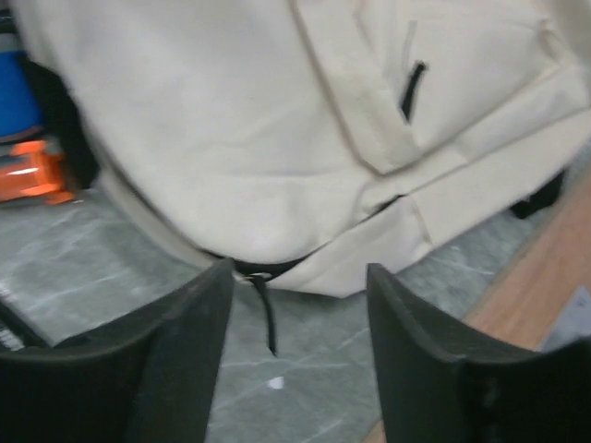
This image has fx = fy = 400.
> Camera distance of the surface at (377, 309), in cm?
Roughly 12 cm from the viewpoint.
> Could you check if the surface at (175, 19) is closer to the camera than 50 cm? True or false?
true
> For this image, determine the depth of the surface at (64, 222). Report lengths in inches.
About 10 in.
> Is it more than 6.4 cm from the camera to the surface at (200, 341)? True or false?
true
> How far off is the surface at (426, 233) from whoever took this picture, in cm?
29 cm, roughly.
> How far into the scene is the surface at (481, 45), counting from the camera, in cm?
29 cm, roughly.
